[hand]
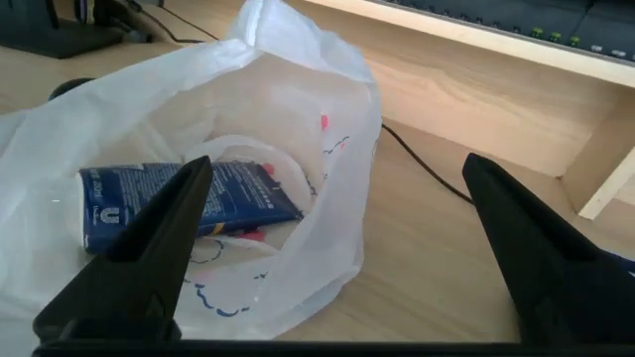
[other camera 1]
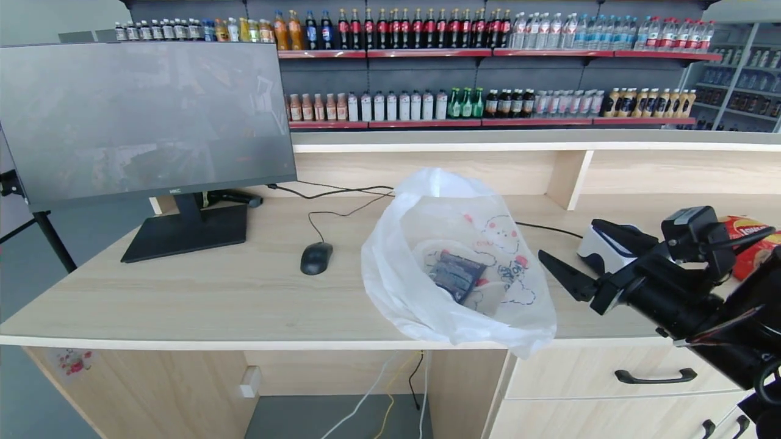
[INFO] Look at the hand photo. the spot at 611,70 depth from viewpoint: 33 cm.
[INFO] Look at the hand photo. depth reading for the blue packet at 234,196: 27 cm.
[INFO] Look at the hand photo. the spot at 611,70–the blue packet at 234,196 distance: 40 cm.
